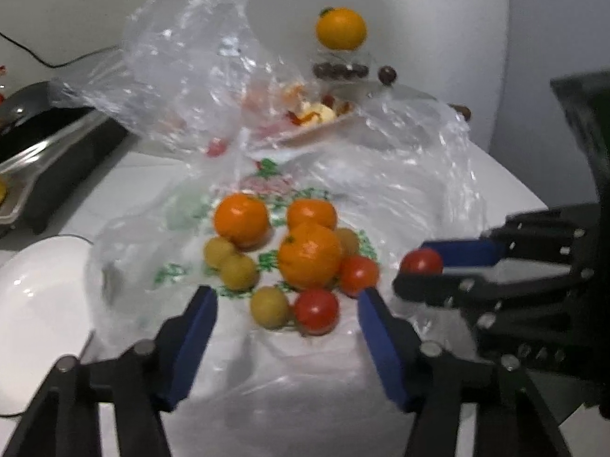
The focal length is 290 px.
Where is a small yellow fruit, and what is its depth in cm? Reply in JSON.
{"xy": [271, 307], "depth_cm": 16.6}
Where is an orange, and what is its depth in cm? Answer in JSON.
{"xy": [341, 28], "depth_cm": 42.6}
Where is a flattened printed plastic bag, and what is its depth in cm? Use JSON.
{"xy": [269, 186], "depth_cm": 27.2}
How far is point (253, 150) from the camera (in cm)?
27.3
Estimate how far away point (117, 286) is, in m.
0.179
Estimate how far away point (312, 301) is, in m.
0.164
